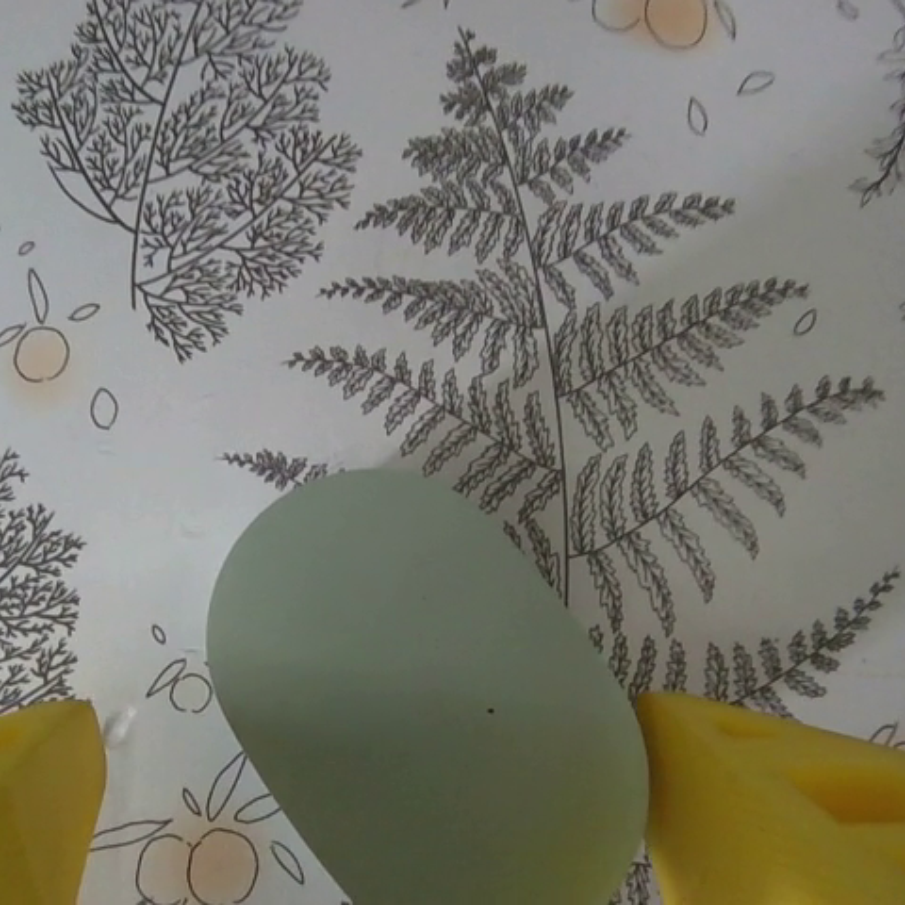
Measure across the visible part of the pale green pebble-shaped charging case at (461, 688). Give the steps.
True size ≈ 4.0 cm
Endpoints: (285, 810), (569, 614)
Size in the image = sqrt((569 - 285)^2 + (810 - 614)^2) = 345 px
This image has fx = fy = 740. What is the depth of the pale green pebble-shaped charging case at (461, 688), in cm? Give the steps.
Distance from the camera = focal length * true size / size in the image = 740 * 4.0 / 345 = 8.6 cm
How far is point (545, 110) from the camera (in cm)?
12.4
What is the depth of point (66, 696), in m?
0.11
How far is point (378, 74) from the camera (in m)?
0.12
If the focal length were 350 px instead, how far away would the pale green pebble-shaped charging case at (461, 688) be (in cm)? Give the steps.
Distance from the camera = focal length * true size / size in the image = 350 * 4.0 / 345 = 4.1 cm
